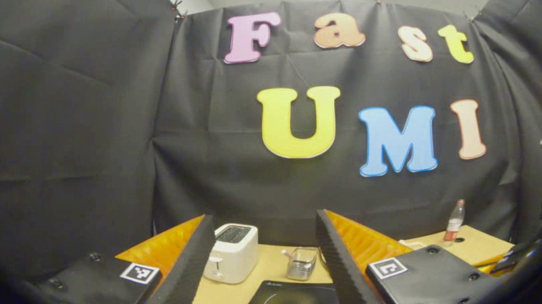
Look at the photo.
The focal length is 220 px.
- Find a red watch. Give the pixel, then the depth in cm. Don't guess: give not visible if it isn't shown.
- not visible
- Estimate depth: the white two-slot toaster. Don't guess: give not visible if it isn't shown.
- 53.5 cm
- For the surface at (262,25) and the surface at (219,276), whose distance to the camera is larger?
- The surface at (262,25)
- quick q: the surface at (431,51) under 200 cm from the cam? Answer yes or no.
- Yes
